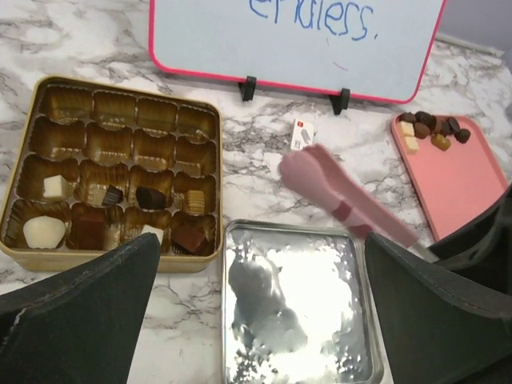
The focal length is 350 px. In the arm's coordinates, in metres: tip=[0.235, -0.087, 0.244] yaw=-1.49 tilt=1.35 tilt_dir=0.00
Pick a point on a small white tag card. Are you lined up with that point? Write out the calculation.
Small white tag card: pixel (302, 134)
Where the gripper would land if lowered vertically: (184, 314)
Gap right in the picture ≈ 0.128 m
Gap up in the picture ≈ 0.243 m
Picture right, in the arm's axes = (cos(yaw), sin(yaw)) = (cos(-1.49), sin(-1.49)) = (0.081, -0.997)
Picture up, in the arm's axes = (-sin(yaw), cos(yaw)) = (0.997, 0.081)
Move = gap right × picture right + gap up × picture up = 0.128 × (0.081, -0.997) + 0.243 × (0.997, 0.081) = (0.253, -0.108) m
Goal = tip + move = (0.235, -0.087) + (0.253, -0.108) = (0.488, -0.195) m
Length of the move = √(0.253² + (-0.108)²) = 0.275 m
Lined up (within 0.02 m)? 0.275 ≥ 0.02, so no
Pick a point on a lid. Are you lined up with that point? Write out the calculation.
Lid: pixel (295, 307)
Where the gripper would land if lowered vertically: (184, 314)
Gap right in the picture ≈ 0.121 m
Gap up in the picture ≈ 0.014 m
Picture right, in the arm's axes = (cos(yaw), sin(yaw)) = (cos(-1.49), sin(-1.49)) = (0.081, -0.997)
Picture up, in the arm's axes = (-sin(yaw), cos(yaw)) = (0.997, 0.081)
Move = gap right × picture right + gap up × picture up = 0.121 × (0.081, -0.997) + 0.014 × (0.997, 0.081) = (0.024, -0.120) m
Goal = tip + move = (0.235, -0.087) + (0.024, -0.120) = (0.259, -0.207) m
Length of the move = √(0.024² + (-0.120)²) = 0.122 m
Lined up (within 0.02 m)? 0.122 ≥ 0.02, so no
